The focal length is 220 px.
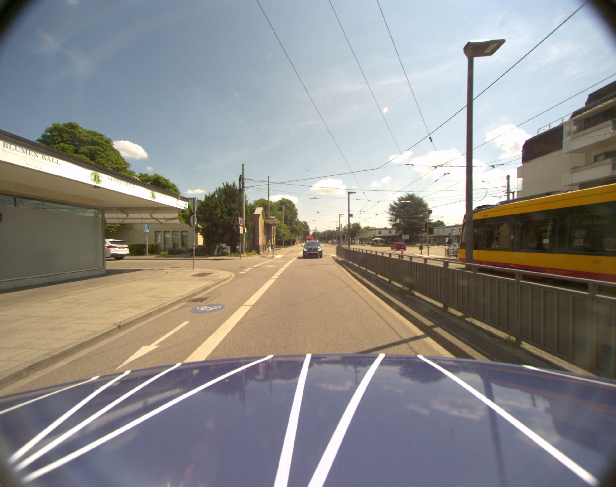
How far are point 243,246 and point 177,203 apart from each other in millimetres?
11050

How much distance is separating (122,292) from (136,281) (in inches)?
73.0

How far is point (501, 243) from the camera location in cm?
995

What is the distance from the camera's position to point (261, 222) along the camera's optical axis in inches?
977

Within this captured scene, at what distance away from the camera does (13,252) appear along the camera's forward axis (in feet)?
20.2

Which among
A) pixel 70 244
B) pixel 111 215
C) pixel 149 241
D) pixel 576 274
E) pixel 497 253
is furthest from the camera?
pixel 149 241

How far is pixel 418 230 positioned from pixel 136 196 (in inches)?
3111

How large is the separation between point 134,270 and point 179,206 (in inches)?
178

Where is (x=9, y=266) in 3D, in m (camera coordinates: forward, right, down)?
(6.10, -8.44, 0.58)

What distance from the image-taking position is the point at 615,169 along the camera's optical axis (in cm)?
1552

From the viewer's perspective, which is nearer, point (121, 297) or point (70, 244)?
point (121, 297)

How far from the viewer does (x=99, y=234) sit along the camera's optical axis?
28.6ft

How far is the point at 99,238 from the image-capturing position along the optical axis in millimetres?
8665

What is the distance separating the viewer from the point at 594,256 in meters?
6.60

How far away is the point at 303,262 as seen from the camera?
16168mm

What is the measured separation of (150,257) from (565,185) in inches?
1431

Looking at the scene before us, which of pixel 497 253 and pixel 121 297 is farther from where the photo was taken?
pixel 497 253

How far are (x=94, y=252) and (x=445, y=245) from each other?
79.4 m

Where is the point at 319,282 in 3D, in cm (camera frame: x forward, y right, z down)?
(841, 38, 141)

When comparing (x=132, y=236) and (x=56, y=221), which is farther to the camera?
(x=132, y=236)

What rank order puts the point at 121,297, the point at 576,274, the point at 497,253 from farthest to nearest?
the point at 497,253
the point at 576,274
the point at 121,297

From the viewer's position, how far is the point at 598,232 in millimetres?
6527

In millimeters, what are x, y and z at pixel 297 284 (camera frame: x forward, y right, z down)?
(8401, -460, 1482)
